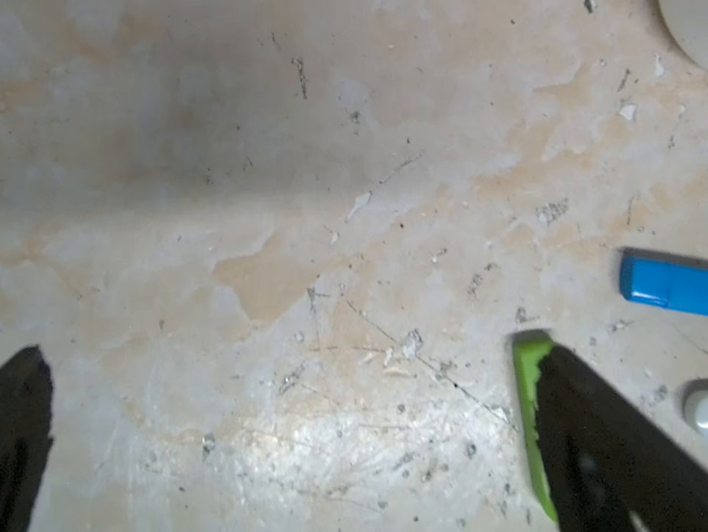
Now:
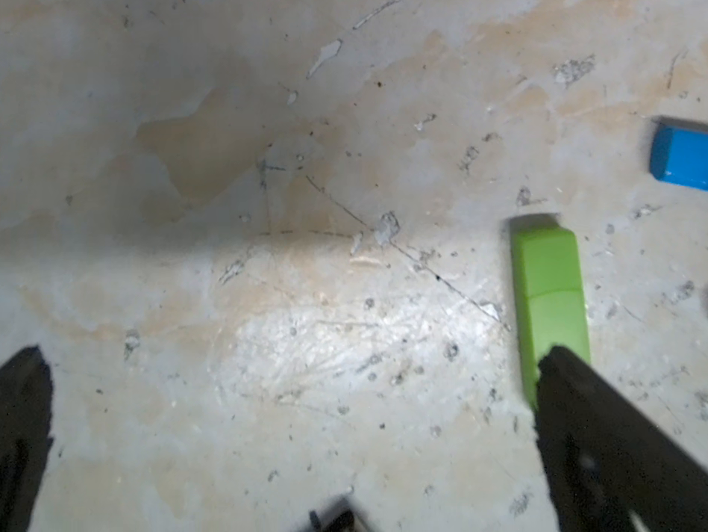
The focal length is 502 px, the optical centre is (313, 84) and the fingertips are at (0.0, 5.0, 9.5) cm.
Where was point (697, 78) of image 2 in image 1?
[651, 216]
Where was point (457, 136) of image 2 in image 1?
[465, 266]
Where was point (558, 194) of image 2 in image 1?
[548, 312]
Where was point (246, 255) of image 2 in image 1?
[300, 368]
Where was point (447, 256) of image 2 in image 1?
[462, 366]
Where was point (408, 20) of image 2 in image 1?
[421, 175]
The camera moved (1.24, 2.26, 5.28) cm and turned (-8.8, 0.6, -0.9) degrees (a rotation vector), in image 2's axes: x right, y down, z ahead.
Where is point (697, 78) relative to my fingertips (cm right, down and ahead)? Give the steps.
Match in image 1: (651, 216)
Lens distortion: small
Corrected for the turn = (651, 216) rotated by (8.8, -0.6, 0.9) degrees = (633, 141)
Disparity in x = 633 - 697 = -64 px
Pixels from centre = 633 - 313 = 320 px
Depth = (focal length × move right - pixels from centre × move ahead) / disparity = (502 × 1.24 - 320 × 5.28) / (-64) = (622.48 - 1689.6) / (-64) = -1067.12 / (-64) = 16.7 cm
Right of the camera = (x - centre x) × depth / focal length = (697 - 313) × 16.7 / 502 = 12.8 cm
Down from the camera = (y - centre y) × depth / focal length = (78 - 84) × 16.7 / 502 = -0.2 cm
From the fingertips = (right, down, depth) - fingertips = (12.8, -0.2, 16.7) - (0.0, 5.0, 9.5) = (12.8, -5.2, 7.2) cm
Between the fingers? no
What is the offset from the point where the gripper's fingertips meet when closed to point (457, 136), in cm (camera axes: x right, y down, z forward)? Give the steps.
Match in image 1: (465, 266)
Lens distortion: small, but non-square pixels can throw off triangulation
Estimated depth ≈ 16.1 cm
Right of the camera = (x - centre x) × depth / focal length = (457 - 313) × 16.1 / 502 = 4.6 cm
Down from the camera = (y - centre y) × depth / focal length = (136 - 84) × 16.1 / 502 = 1.7 cm
From the fingertips = (right, down, depth) - fingertips = (4.6, 1.7, 16.1) - (0.0, 5.0, 9.5) = (4.6, -3.3, 6.6) cm
Between the fingers? no
